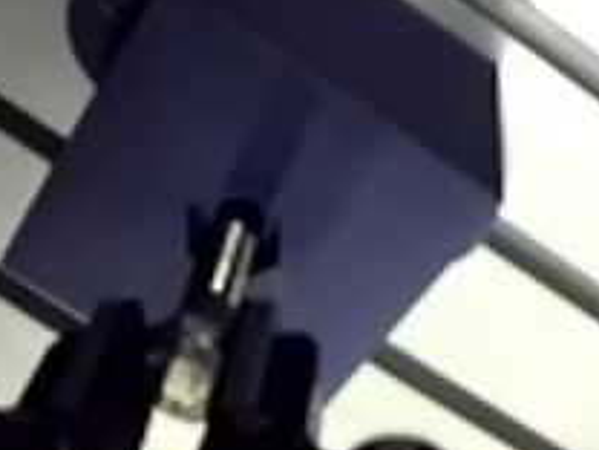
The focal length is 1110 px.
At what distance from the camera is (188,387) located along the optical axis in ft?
0.59

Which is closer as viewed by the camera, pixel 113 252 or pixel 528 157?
pixel 113 252

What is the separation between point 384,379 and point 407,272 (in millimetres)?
107

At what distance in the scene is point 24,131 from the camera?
0.967ft

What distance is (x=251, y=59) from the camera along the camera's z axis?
196 millimetres

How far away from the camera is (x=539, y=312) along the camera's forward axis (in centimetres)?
29.4

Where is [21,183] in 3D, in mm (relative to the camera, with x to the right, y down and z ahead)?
(-77, -12, 299)

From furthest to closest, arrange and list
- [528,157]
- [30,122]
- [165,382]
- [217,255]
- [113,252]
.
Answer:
[30,122] > [528,157] > [113,252] > [217,255] > [165,382]

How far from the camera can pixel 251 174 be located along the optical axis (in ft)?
0.68

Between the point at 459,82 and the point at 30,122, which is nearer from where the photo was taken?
the point at 459,82

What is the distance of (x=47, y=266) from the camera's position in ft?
0.73

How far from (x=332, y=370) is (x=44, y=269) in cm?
6.3

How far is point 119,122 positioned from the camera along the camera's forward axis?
0.20m

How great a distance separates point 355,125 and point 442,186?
0.064ft

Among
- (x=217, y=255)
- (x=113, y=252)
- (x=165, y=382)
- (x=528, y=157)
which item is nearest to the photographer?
(x=165, y=382)

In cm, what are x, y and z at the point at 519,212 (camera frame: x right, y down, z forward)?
(5.6, -0.3, 28.0)

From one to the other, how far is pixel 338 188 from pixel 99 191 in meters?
0.05

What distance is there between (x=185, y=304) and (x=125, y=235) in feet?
0.12

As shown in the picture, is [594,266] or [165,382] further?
[594,266]

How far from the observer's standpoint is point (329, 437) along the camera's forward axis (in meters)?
0.32

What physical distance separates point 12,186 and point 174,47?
0.12 meters

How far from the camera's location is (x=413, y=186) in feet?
0.67

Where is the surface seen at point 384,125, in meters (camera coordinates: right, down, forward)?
(0.015, -0.018, 0.199)
